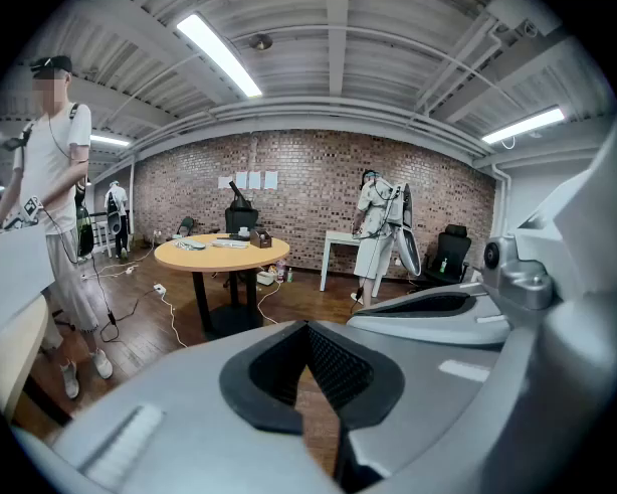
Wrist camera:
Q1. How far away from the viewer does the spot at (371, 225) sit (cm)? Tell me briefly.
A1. Roughly 139 centimetres.

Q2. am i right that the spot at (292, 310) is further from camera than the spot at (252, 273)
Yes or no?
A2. yes

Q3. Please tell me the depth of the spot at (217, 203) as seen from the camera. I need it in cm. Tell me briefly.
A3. Looks like 250 centimetres.

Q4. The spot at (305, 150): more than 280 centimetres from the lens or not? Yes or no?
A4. no

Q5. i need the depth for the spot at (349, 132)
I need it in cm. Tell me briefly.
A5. It's 205 centimetres away.

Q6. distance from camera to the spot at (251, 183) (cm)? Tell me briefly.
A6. It's about 237 centimetres away.

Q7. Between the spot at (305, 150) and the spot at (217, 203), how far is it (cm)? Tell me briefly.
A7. Approximately 182 centimetres.

